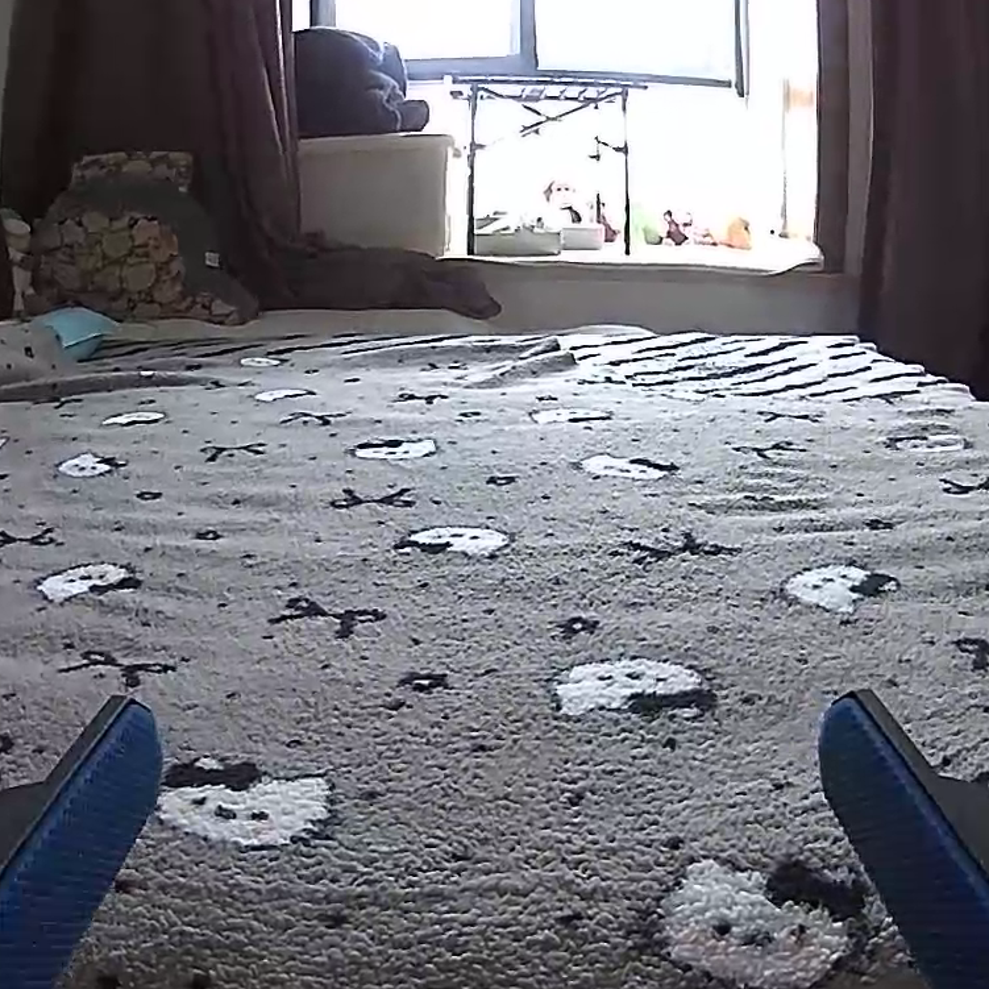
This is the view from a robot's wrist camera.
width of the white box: 1.2 feet
